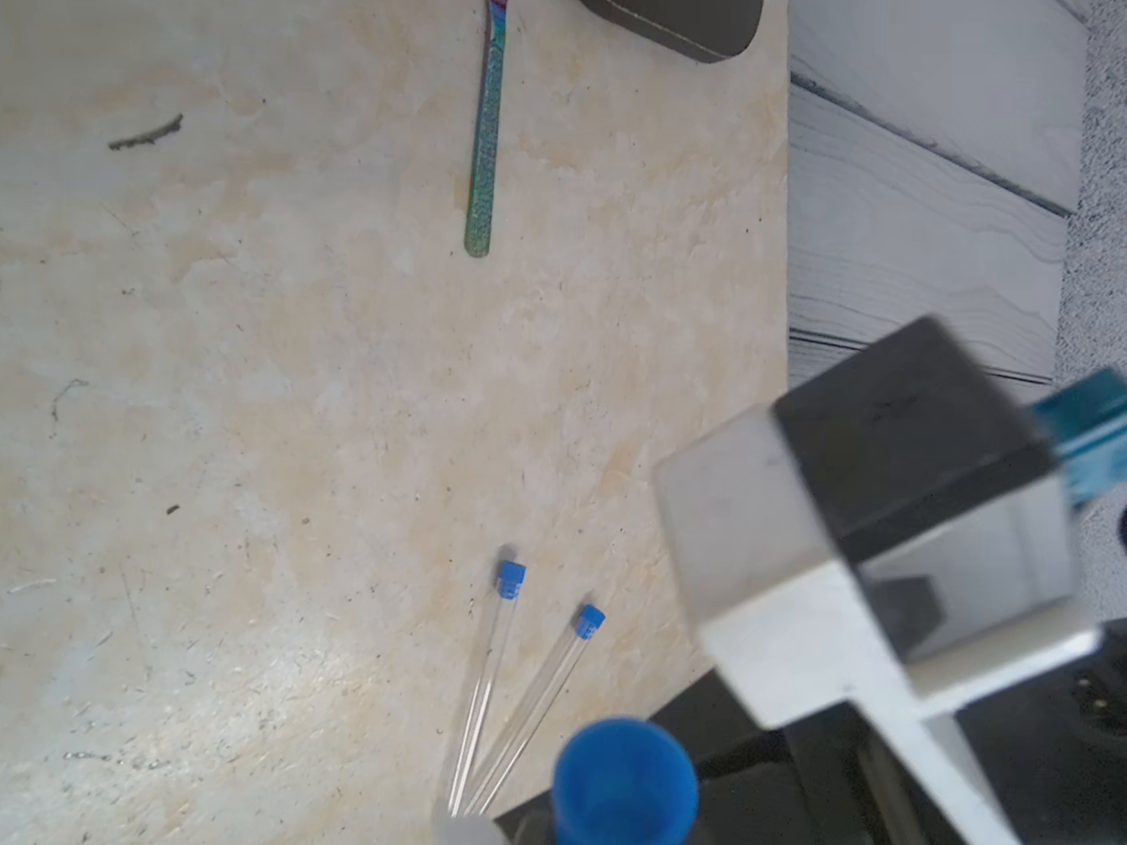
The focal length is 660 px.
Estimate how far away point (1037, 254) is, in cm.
55.7
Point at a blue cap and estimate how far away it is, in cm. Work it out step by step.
Location: (655, 799)
Edge pixels: (556, 817), (694, 817)
Apparent size = 694 - 556 = 138 px
Real size ≈ 1.5 cm
Depth = focal length * real size / apparent size = 660 * 1.5 / 138 = 7.2 cm
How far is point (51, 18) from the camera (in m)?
0.230
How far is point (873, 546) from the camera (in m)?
0.075
